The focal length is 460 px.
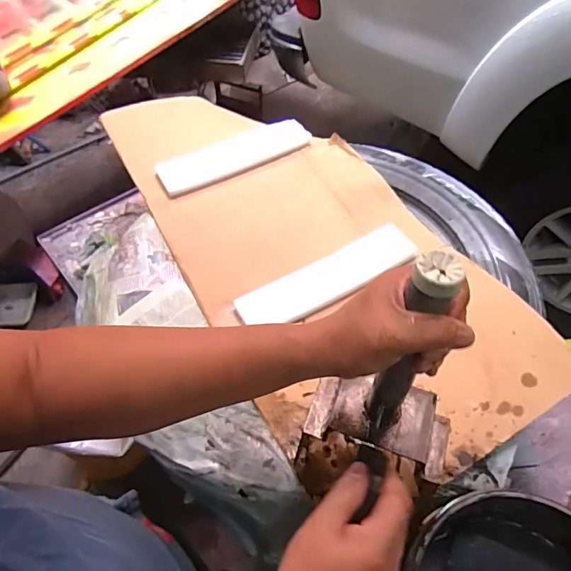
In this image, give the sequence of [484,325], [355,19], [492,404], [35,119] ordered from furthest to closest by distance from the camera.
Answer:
1. [355,19]
2. [35,119]
3. [484,325]
4. [492,404]

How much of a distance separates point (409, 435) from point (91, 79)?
1383 mm

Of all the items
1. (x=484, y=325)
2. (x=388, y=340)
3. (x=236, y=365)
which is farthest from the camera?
(x=484, y=325)

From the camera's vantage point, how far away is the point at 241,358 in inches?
14.48

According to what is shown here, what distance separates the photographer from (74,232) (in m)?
1.10

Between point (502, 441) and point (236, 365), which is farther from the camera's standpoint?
point (502, 441)

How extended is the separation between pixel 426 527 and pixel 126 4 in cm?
180.3

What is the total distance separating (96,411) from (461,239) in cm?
59.7

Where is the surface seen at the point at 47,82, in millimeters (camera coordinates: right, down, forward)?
(-695, -592, 1331)

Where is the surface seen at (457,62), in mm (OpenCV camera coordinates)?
(526, -682, 1397)

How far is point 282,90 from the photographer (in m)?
2.73

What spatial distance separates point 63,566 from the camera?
30.1cm

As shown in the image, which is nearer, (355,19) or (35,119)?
(35,119)

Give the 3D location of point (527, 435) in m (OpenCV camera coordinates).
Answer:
(0.397, 0.246, 0.749)

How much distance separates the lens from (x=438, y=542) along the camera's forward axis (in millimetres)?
522

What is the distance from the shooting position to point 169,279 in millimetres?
714

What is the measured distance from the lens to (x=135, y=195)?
1.13 m

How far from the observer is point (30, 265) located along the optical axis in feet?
5.76

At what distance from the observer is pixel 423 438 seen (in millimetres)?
433

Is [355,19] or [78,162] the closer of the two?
[355,19]

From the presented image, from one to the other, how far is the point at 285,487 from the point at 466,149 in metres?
1.17

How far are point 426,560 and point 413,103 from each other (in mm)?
1238

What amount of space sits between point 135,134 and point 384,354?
79.4 centimetres
